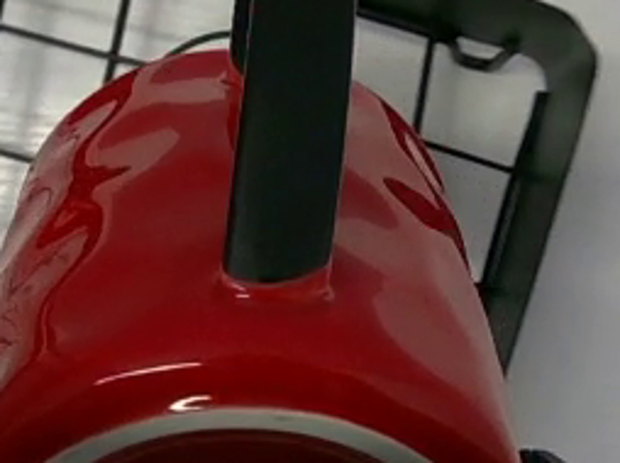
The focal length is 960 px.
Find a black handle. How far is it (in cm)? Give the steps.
Pixel: (291, 127)
Edges: (246, 80), (350, 85)
Apparent span = √((350 - 246)² + (85 - 80)²) = 104 px
Actual span ≈ 1.3 cm
Distance from the camera = focal length · actual span / apparent span = 960 · 1.3 / 104 = 12.0 cm
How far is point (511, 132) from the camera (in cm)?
29.8
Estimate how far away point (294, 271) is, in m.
0.112
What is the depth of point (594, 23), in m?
0.296
